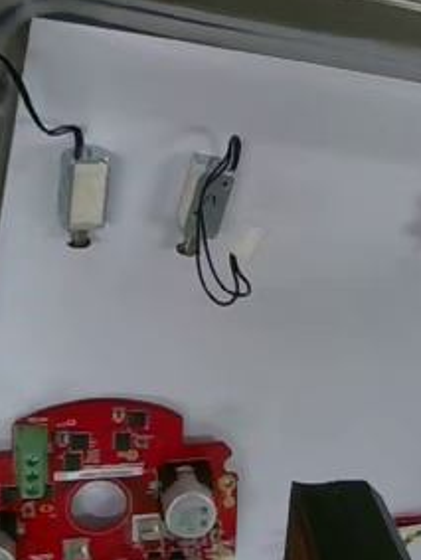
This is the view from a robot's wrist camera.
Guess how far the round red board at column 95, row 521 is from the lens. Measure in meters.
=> 0.27
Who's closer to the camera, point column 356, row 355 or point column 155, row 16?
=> point column 155, row 16
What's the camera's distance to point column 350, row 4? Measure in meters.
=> 0.18
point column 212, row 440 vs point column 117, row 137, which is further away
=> point column 212, row 440
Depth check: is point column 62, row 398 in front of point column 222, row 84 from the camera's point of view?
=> No
